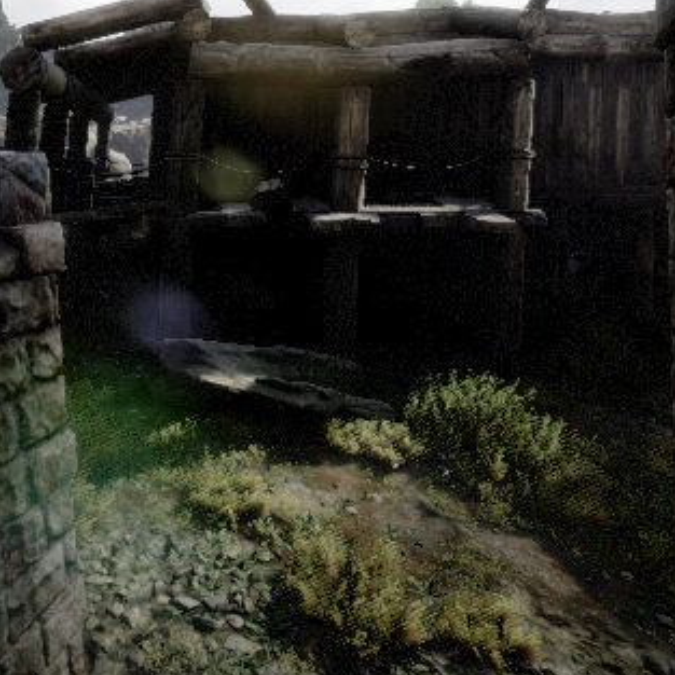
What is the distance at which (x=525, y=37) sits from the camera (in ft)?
30.9

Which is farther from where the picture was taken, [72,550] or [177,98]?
[177,98]

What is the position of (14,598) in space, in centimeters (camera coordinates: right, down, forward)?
(-181, 144, 380)

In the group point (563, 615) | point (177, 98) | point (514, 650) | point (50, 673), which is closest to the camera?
point (50, 673)

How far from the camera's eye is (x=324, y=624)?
212 inches

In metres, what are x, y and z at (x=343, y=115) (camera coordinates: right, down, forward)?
(0.07, -3.03, 9.22)

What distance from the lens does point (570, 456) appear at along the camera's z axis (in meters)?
9.01

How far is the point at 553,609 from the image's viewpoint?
6.24 m

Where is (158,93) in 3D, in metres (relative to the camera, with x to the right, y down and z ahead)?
(-4.04, -5.53, 14.63)

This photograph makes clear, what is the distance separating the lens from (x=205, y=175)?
36.4 feet

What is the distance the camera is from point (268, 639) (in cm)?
519

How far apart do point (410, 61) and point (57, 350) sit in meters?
6.84

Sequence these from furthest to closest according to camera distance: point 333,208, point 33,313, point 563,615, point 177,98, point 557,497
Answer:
point 333,208 > point 177,98 > point 557,497 > point 563,615 > point 33,313

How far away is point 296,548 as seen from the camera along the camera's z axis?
5822 mm

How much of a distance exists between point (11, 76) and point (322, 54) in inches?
163

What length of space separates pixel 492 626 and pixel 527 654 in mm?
269

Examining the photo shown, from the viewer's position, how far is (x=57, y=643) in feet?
13.9

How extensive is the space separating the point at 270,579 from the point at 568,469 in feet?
13.2

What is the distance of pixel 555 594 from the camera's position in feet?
21.1

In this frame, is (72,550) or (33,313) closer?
(33,313)

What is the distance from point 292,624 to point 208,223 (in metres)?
5.28

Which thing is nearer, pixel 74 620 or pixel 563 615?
pixel 74 620

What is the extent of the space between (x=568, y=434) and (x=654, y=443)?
973 millimetres
